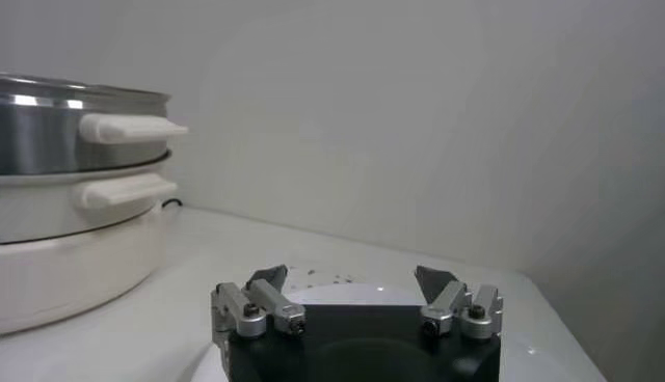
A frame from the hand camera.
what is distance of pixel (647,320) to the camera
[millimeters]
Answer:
544
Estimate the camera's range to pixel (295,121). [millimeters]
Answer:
606
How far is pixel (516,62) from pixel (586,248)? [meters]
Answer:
0.315
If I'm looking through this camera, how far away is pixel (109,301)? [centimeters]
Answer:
36.7
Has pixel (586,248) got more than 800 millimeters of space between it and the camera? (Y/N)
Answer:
N.
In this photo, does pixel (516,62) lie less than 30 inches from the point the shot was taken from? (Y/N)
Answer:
Y.
